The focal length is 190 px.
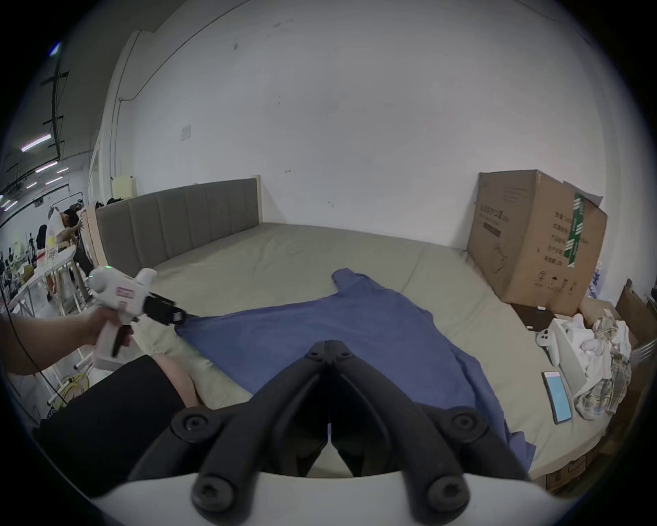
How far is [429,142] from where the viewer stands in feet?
2.957

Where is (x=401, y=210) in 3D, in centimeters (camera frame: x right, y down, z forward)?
(45.3, -32.6, 112.4)

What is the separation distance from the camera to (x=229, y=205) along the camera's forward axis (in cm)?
112.8

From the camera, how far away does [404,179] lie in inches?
41.13

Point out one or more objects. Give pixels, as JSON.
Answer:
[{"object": "phone", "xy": [557, 397]}]

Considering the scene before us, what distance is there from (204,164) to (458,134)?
211.2 centimetres

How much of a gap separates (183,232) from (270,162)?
2.675 ft

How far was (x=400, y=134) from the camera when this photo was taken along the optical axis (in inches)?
37.15

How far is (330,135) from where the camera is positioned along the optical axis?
108.7cm

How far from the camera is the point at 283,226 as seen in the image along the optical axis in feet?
4.424

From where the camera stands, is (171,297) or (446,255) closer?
(171,297)

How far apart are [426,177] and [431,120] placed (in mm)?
371

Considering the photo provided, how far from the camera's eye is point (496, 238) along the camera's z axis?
64.9 centimetres

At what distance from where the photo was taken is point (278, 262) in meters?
0.777

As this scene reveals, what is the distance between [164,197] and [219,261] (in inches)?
17.95

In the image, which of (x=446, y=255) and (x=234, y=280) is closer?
(x=234, y=280)

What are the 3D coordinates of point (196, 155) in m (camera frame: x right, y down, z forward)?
(-1.344, -1.097, 1.494)

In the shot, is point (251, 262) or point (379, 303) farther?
point (251, 262)
